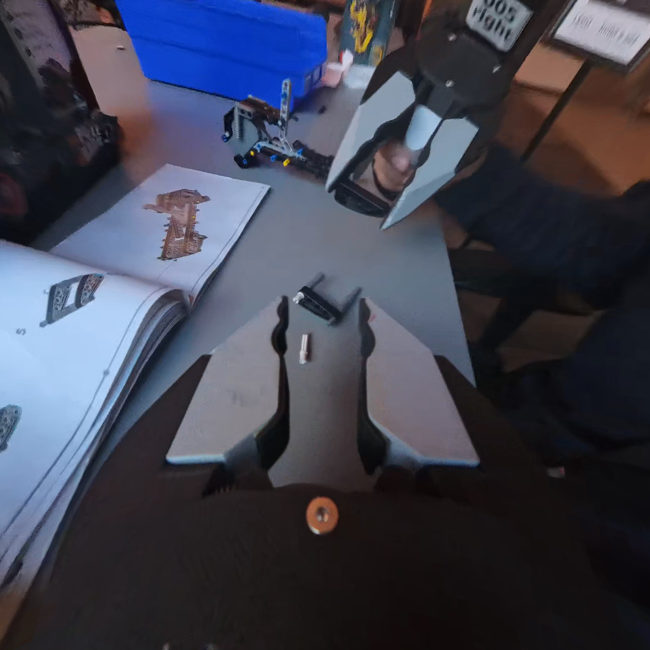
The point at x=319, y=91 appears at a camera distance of 56.8 centimetres.
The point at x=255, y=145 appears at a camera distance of 32.6 centimetres.
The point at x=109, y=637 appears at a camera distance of 3.7 centimetres.
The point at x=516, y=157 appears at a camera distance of 28.7 centimetres.
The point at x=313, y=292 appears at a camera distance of 21.7 centimetres.
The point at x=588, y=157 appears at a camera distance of 282.2 centimetres.
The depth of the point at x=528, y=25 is 17.7 centimetres.
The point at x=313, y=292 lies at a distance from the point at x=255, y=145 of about 23.0 centimetres.
